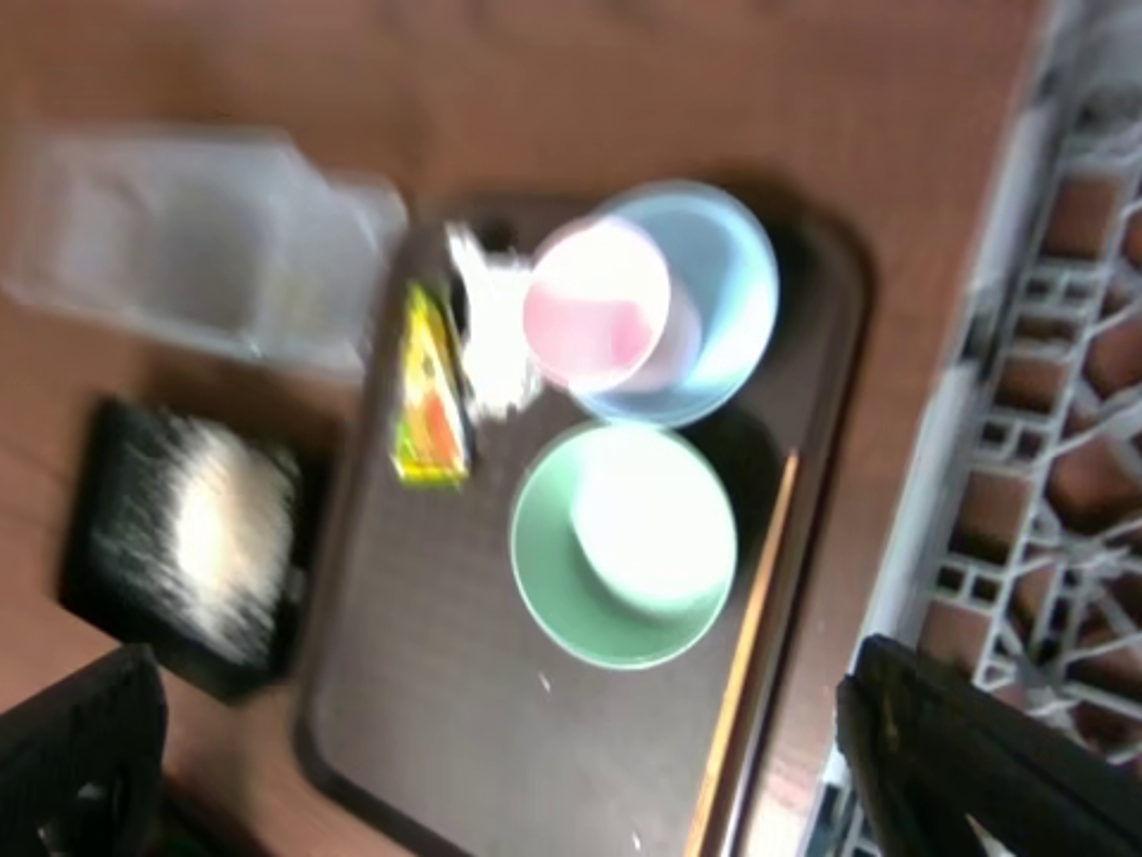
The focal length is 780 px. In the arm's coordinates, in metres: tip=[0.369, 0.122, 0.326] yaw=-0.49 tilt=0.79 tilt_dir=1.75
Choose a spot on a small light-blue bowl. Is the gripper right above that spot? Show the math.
Small light-blue bowl: at (705, 234)
Spot straight below the gripper: (858, 591)
Offset right in the picture ≈ -0.053 m
Offset up in the picture ≈ 0.177 m
Picture right, in the arm's axes = (cos(yaw), sin(yaw)) = (cos(-0.49), sin(-0.49)) = (0.882, -0.471)
Picture up, in the arm's axes = (-sin(yaw), cos(yaw)) = (0.471, 0.882)
Move = offset right × picture right + offset up × picture up = -0.053 × (0.882, -0.471) + 0.177 × (0.471, 0.882) = (0.037, 0.181) m
Target = tip + move = (0.369, 0.122) + (0.037, 0.181) = (0.406, 0.303) m
Length of the move = √(0.037² + 0.181²) = 0.185 m
Lined up (within 0.02 m)? 0.185 ≥ 0.02, so no
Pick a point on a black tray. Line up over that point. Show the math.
Black tray: at (493, 748)
Spot straight below the gripper: (858, 591)
Offset right in the picture ≈ -0.207 m
Offset up in the picture ≈ -0.099 m
Picture right, in the arm's axes = (cos(yaw), sin(yaw)) = (cos(-0.49), sin(-0.49)) = (0.882, -0.471)
Picture up, in the arm's axes = (-sin(yaw), cos(yaw)) = (0.471, 0.882)
Move = offset right × picture right + offset up × picture up = -0.207 × (0.882, -0.471) + (-0.099) × (0.471, 0.882) = (-0.229, 0.010) m
Target = tip + move = (0.369, 0.122) + (-0.229, 0.010) = (0.140, 0.132) m
Length of the move = √((-0.229)² + 0.010²) = 0.229 m
Lined up to begin with (within 0.02 m)? 0.229 ≥ 0.02, so no
